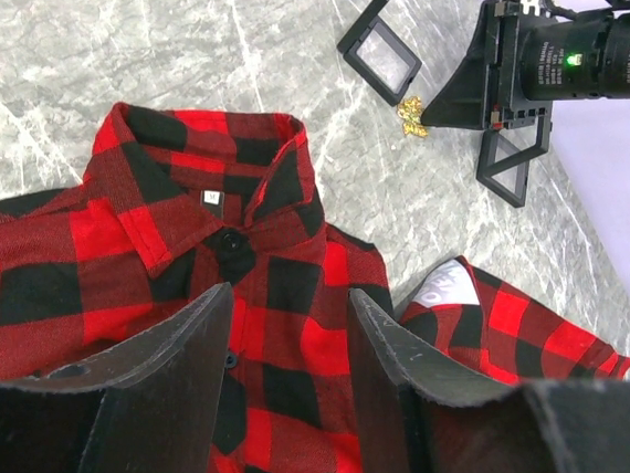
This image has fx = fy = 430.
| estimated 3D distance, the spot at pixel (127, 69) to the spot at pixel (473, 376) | 31cm |
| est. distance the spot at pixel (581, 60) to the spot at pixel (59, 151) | 36cm |
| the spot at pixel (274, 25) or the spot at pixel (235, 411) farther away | the spot at pixel (274, 25) |
